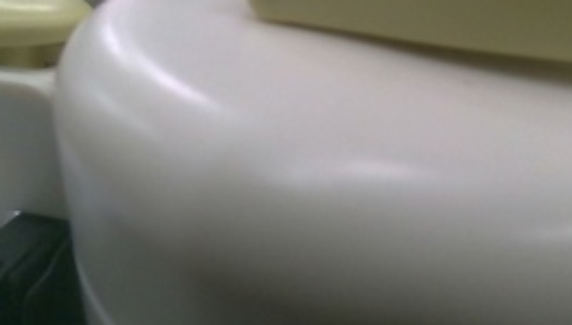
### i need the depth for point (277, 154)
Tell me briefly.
4.6cm, roughly.

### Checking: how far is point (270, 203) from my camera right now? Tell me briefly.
Somewhere near 4.4cm.

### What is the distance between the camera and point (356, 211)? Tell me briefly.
Maybe 4.3cm.

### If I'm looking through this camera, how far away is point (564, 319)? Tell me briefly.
Maybe 4.0cm.

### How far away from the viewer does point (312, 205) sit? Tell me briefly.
Maybe 4.4cm.

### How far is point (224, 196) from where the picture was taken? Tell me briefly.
I'd say 4.5cm.

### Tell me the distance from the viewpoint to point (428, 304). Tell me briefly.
Roughly 4.1cm from the viewpoint.

